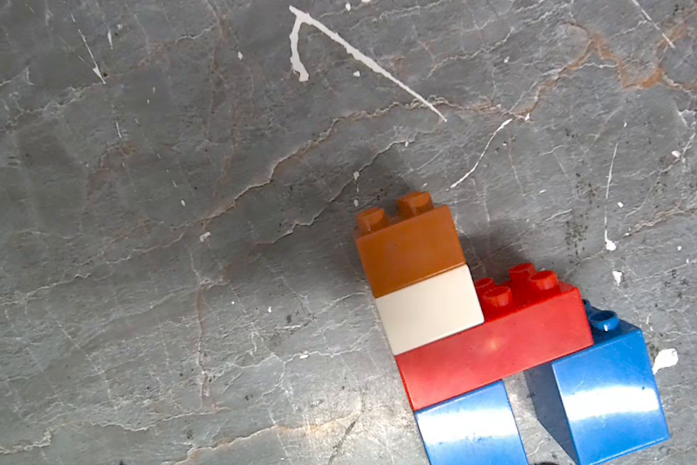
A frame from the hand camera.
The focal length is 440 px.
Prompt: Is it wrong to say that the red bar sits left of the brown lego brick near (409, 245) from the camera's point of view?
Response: yes

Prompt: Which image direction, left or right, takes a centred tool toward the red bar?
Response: right

